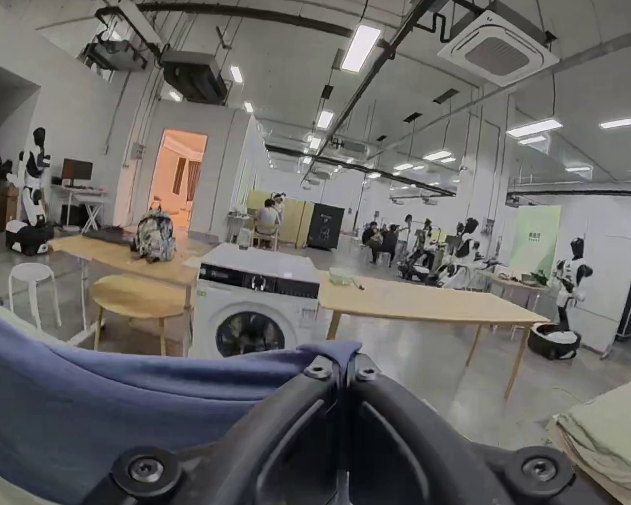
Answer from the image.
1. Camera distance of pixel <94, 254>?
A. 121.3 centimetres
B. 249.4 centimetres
A
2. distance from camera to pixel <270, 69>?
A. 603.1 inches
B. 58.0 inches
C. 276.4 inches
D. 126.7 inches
C
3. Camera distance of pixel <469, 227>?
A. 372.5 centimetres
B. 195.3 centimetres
A
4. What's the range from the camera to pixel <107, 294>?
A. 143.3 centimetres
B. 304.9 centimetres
A
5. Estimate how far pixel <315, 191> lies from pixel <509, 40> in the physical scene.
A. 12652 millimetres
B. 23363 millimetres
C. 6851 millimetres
C
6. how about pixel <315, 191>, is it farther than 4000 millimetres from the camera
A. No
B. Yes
B
